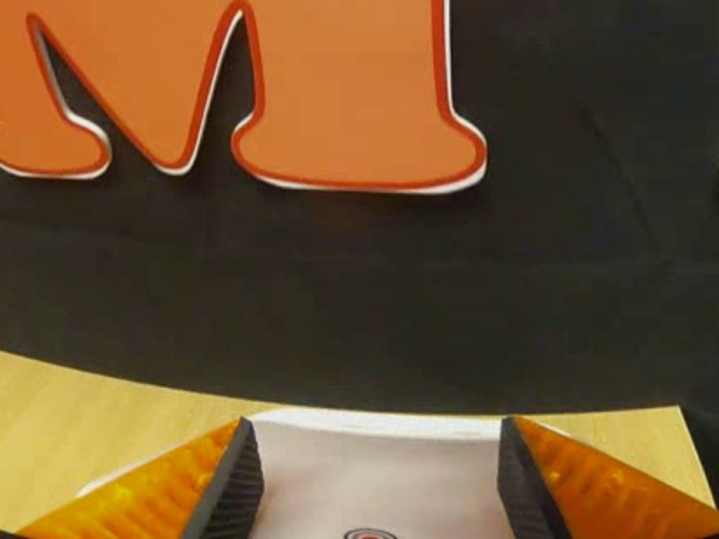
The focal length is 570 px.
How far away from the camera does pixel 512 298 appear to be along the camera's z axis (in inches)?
15.32

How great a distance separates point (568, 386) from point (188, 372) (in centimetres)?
38.8

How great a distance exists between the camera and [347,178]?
0.313 m

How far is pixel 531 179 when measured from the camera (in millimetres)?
304

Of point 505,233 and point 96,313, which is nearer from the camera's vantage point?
point 505,233

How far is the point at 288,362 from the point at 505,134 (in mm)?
325

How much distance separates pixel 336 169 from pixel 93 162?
0.533 ft

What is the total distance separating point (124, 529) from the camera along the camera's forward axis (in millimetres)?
95

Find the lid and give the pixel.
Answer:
[369, 508]

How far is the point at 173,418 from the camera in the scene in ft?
1.987

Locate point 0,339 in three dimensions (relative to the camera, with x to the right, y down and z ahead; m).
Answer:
(-0.483, 0.126, 0.644)

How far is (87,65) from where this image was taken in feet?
0.881

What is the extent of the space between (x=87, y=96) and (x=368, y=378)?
362mm

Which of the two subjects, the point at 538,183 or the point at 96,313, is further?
the point at 96,313

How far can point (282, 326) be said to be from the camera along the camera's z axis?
1.506 ft

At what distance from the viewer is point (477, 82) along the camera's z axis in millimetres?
259

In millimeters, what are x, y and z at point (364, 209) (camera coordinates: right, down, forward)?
(3, -41, 336)

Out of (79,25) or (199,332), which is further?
(199,332)
